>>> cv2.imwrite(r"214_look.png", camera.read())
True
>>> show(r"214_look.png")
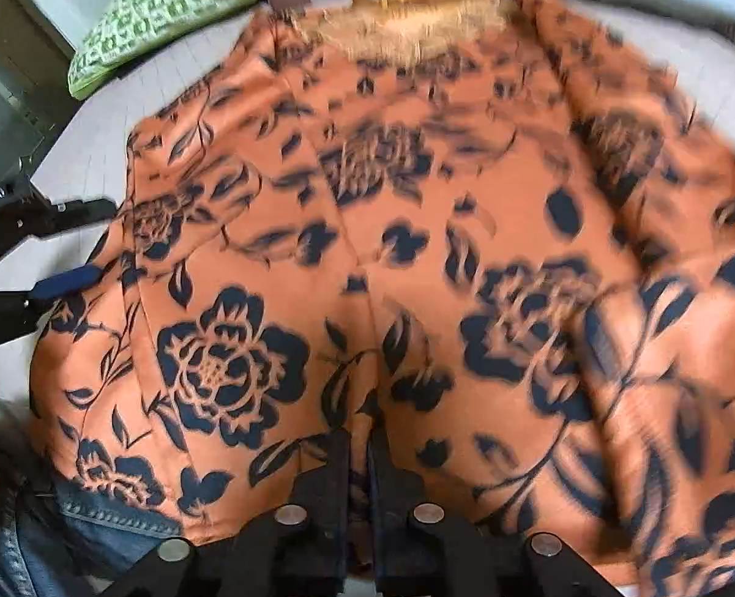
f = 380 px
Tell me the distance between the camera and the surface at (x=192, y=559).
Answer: 0.056 metres.
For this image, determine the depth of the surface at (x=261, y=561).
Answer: 0.056 metres.
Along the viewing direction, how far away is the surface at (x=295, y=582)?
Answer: 0.058 metres.
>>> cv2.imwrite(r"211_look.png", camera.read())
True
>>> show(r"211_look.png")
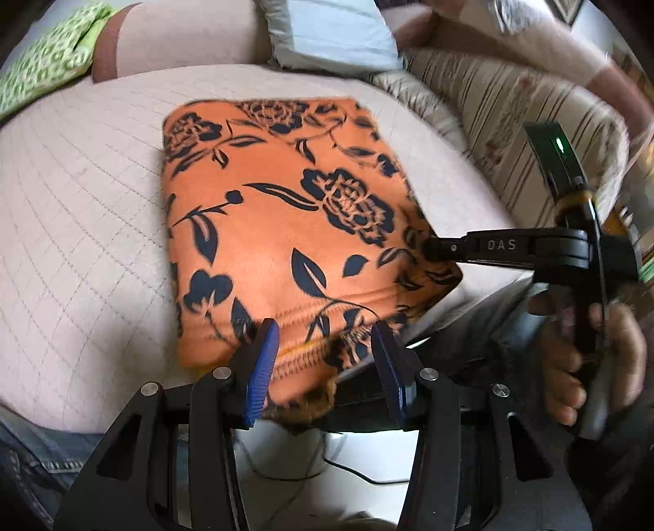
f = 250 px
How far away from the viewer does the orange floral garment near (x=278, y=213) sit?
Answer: 0.152 metres.
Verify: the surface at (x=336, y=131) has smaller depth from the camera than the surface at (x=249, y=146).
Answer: No.
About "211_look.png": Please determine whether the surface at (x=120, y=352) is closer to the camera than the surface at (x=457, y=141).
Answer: Yes.
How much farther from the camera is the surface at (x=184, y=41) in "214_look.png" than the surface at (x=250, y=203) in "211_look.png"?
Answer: 0.437 metres.
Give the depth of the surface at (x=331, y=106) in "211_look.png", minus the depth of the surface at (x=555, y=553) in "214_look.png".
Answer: 0.174 metres.
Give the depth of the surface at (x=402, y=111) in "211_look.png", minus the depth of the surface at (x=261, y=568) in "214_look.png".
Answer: 0.451 metres.
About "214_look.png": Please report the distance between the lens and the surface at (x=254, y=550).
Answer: 0.059 metres.
